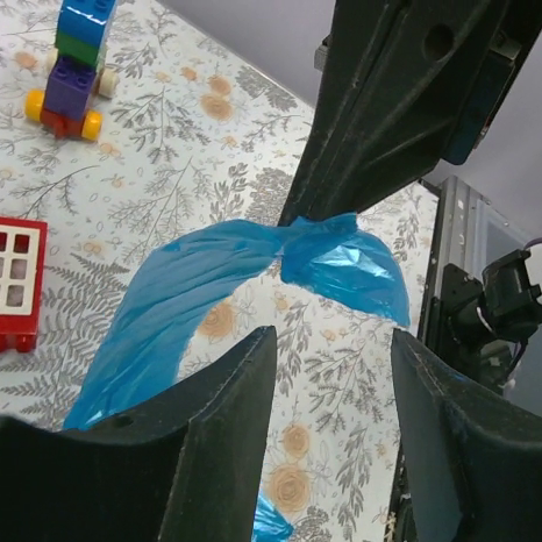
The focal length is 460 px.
### The multicoloured toy-brick car located at 79,75, left or right of the fingertips, and how much?
22.7cm to the left

### From fingertips to the red toy block located at 9,244, what's the distance?
31.5cm

### What's the remaining forward stroke to the multicoloured toy-brick car located at 79,75?
31.1cm

